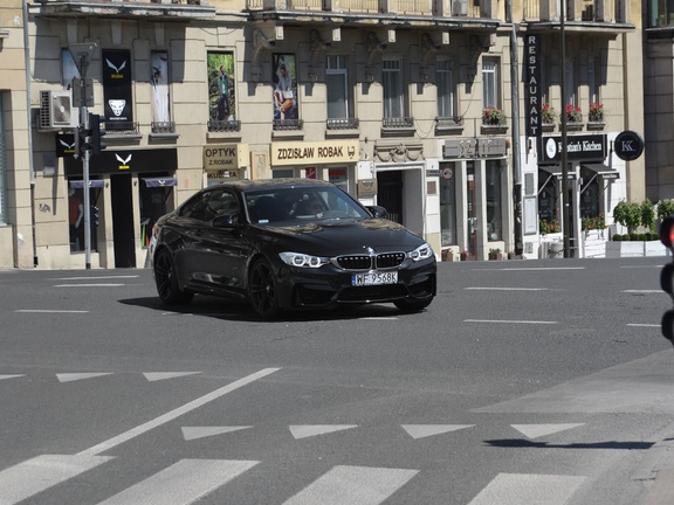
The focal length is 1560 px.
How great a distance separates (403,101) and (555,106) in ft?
25.4

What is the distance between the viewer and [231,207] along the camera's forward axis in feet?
59.7

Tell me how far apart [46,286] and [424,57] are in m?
27.5

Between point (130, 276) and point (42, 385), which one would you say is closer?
point (42, 385)

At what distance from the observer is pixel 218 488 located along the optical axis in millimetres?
8721

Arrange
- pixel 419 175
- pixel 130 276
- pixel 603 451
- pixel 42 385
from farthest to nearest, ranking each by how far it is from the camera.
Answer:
pixel 419 175 > pixel 130 276 > pixel 42 385 > pixel 603 451

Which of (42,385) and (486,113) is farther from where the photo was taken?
(486,113)

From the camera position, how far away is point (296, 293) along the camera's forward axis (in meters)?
16.4

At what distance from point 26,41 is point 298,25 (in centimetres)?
931

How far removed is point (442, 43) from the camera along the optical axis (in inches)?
1917

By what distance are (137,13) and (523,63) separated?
16.8 m

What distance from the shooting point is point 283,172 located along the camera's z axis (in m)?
44.9

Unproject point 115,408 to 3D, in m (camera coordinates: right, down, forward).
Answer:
(-1.67, 1.18, 11.74)

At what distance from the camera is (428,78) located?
48.9 metres

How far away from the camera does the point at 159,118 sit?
41.3 m

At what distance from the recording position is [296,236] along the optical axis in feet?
54.5

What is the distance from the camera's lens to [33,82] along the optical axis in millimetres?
38559

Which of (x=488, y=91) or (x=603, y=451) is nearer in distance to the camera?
(x=603, y=451)

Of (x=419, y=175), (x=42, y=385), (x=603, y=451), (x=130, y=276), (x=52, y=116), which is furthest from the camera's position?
(x=419, y=175)

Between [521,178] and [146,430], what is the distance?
138 ft

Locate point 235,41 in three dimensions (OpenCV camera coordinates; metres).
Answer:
(-2.82, -5.88, 43.35)

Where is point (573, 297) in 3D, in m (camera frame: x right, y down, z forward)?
(2.79, 0.53, 18.37)

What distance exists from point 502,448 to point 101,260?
31.0m
